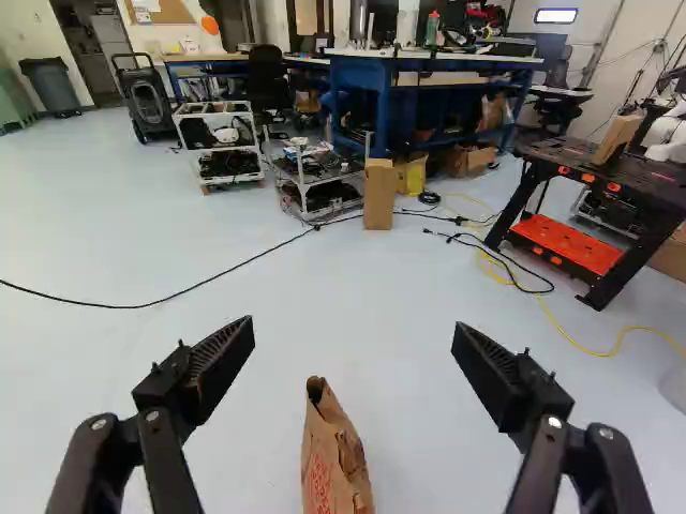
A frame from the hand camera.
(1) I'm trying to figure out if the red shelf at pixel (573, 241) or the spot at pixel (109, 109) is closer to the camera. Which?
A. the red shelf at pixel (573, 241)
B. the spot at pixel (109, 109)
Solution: A
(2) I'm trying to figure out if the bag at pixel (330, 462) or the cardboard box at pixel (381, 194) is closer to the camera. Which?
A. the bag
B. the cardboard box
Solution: A
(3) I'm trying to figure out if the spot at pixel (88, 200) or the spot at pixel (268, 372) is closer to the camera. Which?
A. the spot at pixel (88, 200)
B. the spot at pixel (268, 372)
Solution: B
